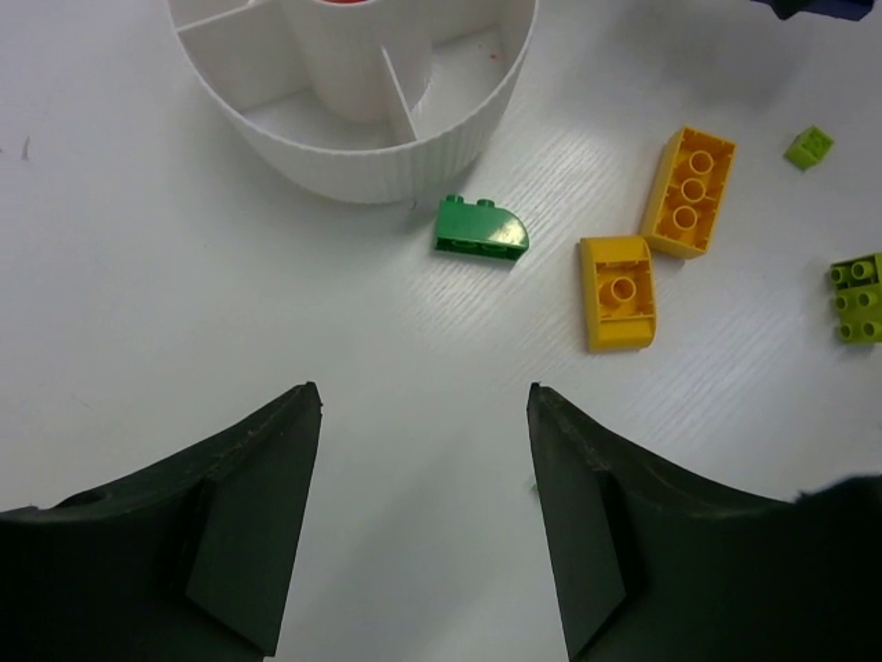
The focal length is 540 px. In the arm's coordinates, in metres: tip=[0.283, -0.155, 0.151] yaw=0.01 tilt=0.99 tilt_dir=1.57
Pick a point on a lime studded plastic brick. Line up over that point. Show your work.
Lime studded plastic brick: pixel (813, 144)
Spot straight below the gripper: (429, 397)
Error right in the image ~ 0.218 m
Error up in the image ~ 0.139 m
Image right, in the arm's axes = (cos(yaw), sin(yaw)) = (cos(0.01), sin(0.01)) = (1.000, 0.010)
Image up, in the arm's axes = (-sin(yaw), cos(yaw)) = (-0.010, 1.000)
Move = error right * image right + error up * image up = 0.218 * (1.000, 0.010) + 0.139 * (-0.010, 1.000) = (0.217, 0.141) m
Goal = tip + move = (0.283, -0.155) + (0.217, 0.141) = (0.500, -0.014) m
Length of the move = sqrt(0.217**2 + 0.141**2) = 0.259 m
Lined up before the move (within 0.02 m)? 0.259 >= 0.02, so no
